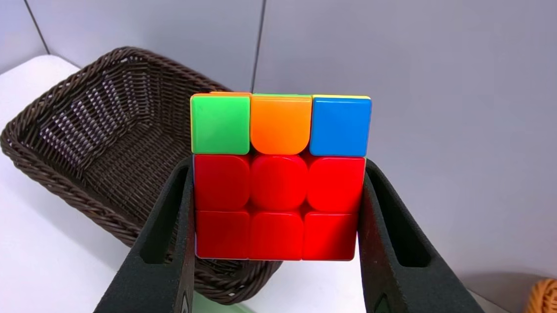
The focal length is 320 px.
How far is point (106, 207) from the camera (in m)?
0.271
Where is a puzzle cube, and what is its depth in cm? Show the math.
Position in the image: (278, 184)
Endpoints: (194, 174), (362, 179)
Apparent size = sqrt((362 - 194)^2 + (179 - 174)^2) = 168 px
True size ≈ 6.0 cm
Depth = focal length * true size / apparent size = 320 * 6.0 / 168 = 11.4 cm
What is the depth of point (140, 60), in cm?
38.8
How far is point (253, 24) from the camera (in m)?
0.296
